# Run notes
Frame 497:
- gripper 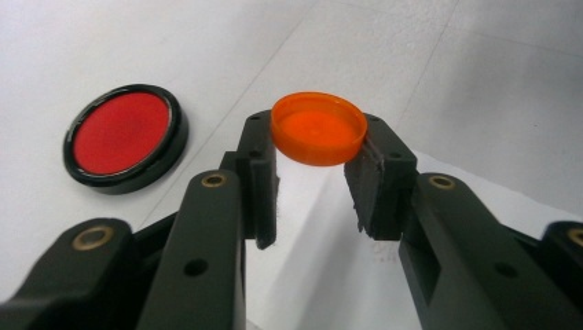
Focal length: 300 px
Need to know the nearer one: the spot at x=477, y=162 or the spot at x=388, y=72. The spot at x=477, y=162
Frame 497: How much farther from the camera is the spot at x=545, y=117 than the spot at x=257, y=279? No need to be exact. 0.02 meters
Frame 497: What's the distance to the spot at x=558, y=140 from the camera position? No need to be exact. 0.15 meters
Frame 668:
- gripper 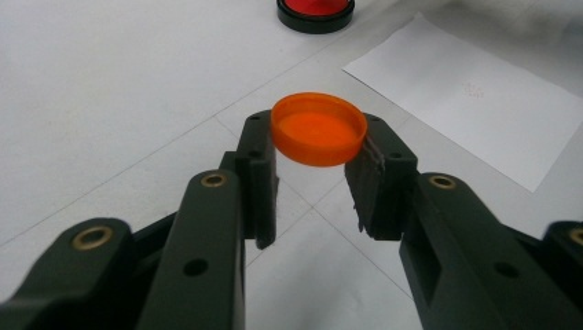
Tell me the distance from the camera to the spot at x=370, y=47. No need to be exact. 0.25 meters
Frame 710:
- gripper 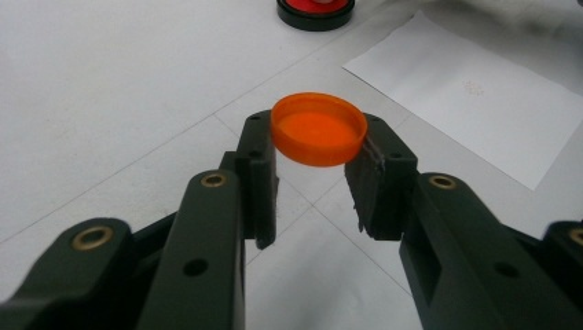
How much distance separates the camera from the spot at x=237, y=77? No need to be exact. 0.22 meters
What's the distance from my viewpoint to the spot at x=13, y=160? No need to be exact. 0.17 meters
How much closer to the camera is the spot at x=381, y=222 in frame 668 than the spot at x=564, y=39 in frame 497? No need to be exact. 0.09 meters
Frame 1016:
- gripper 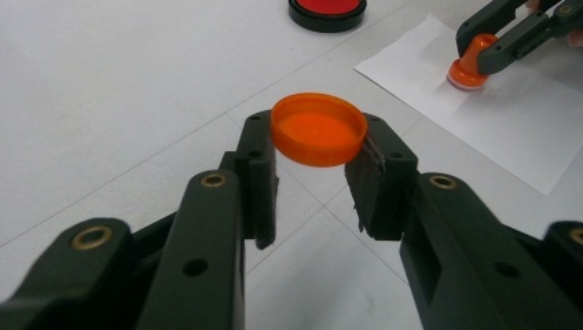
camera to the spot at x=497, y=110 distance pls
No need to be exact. 0.21 meters
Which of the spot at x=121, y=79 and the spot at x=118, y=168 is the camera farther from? The spot at x=121, y=79
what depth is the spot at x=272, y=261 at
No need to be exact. 0.15 meters
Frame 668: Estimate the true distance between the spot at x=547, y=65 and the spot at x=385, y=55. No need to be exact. 0.13 meters
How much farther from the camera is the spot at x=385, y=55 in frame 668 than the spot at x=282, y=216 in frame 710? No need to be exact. 0.08 meters
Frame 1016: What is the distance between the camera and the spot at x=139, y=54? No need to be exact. 0.23 meters
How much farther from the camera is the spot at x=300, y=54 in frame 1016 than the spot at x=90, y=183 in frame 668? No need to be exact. 0.07 meters
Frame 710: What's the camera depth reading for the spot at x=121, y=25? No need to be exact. 0.25 meters
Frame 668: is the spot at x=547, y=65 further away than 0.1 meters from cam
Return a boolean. True
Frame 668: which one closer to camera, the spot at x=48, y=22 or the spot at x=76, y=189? The spot at x=76, y=189
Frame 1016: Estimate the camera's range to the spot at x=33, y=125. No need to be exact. 0.19 meters
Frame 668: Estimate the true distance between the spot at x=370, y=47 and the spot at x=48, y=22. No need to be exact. 0.27 meters
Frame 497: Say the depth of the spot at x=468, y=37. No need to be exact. 0.19 meters
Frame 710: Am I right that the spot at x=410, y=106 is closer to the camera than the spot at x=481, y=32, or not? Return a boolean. True
